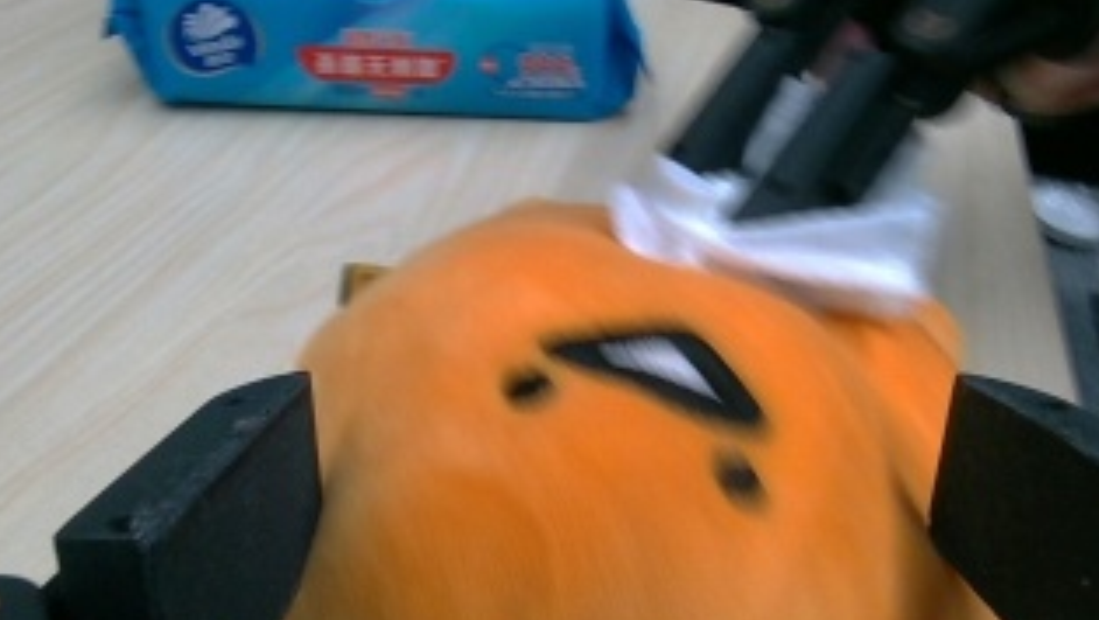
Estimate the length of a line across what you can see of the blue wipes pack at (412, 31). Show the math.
Physical size: about 20.6 cm
Edge pixels: (110, 31), (638, 31)
Size in pixels = 638 - 110 = 528 px
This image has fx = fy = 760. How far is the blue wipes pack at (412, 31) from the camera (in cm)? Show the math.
Distance = focal length * physical size / size in pixels = 760 * 20.6 / 528 = 29.7 cm
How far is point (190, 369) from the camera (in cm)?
21.6
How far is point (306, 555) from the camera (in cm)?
9.1
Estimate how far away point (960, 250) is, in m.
0.285
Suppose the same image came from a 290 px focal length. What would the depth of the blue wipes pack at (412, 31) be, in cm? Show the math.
Distance = focal length * physical size / size in pixels = 290 * 20.6 / 528 = 11.3 cm
